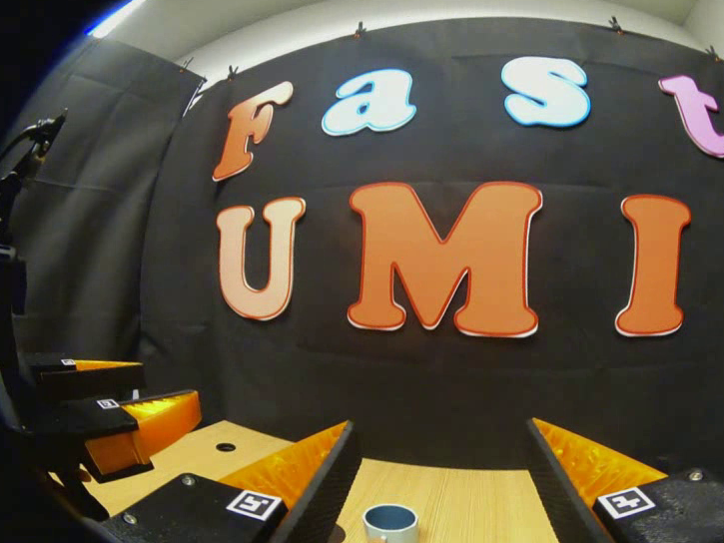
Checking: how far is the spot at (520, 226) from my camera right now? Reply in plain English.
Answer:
I'd say 548 mm.
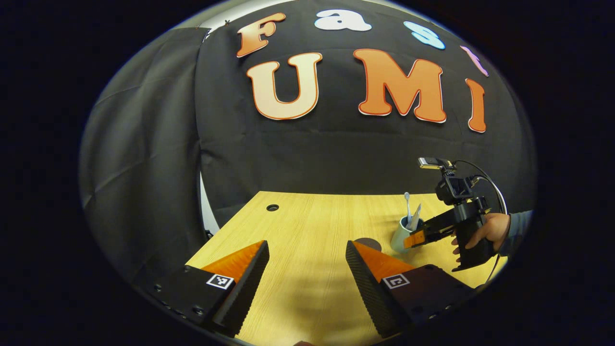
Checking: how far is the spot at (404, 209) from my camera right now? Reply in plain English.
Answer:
I'd say 562 mm.
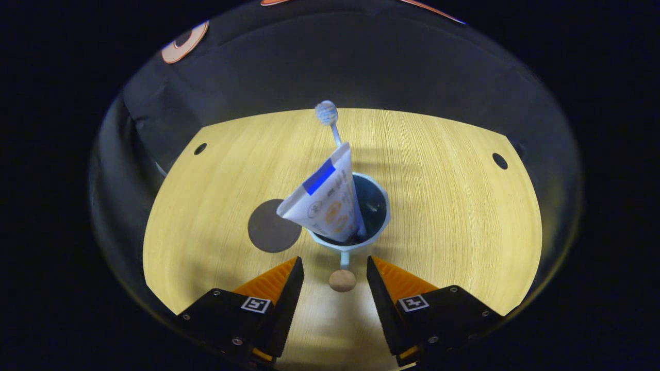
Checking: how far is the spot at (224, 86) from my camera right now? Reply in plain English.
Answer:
I'd say 285 mm.
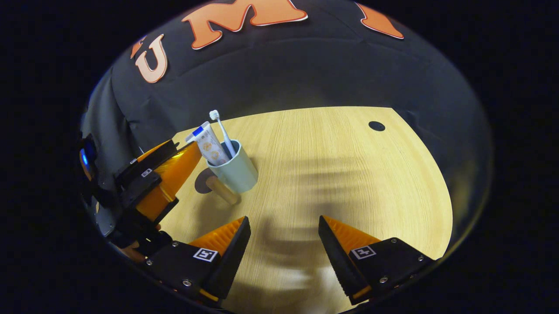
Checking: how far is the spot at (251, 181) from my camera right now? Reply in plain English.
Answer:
I'd say 282 mm.
